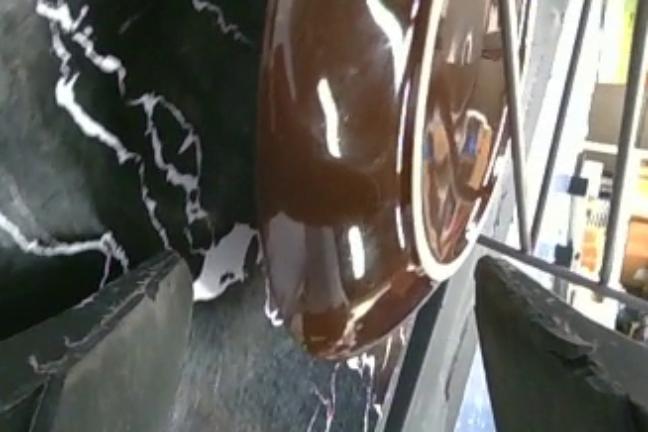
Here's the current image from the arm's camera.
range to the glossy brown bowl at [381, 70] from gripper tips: 4.2cm
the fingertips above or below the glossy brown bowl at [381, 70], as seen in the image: below
